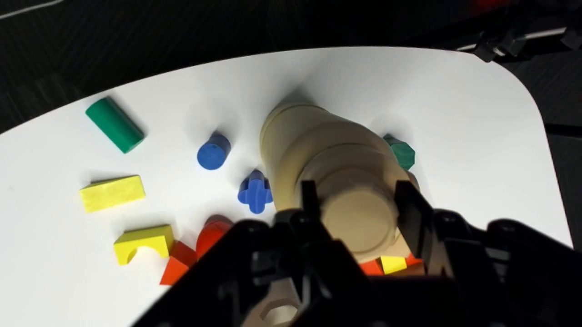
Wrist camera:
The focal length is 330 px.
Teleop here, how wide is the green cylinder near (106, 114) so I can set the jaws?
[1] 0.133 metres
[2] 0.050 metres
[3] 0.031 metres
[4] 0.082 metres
3

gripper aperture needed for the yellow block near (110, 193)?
0.031 metres

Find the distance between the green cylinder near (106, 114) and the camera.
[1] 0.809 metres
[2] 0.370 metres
2

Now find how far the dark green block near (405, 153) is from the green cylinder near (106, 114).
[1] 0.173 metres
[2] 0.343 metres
2

